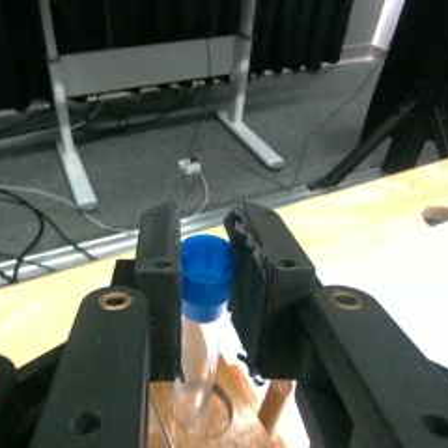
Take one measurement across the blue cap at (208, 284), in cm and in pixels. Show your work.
Actual span ≈ 2.0 cm
Opposite edges: (208, 236), (208, 322)
Apparent span = 322 − 236 = 86 px
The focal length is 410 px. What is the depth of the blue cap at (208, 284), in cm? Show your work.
Distance = focal length × actual span / apparent span = 410 × 2.0 / 86 = 9.5 cm
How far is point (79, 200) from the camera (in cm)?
137.4
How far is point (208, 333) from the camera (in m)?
0.100
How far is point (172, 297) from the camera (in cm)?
7.7
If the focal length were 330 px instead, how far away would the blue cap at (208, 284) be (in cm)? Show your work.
Distance = focal length × actual span / apparent span = 330 × 2.0 / 86 = 7.7 cm
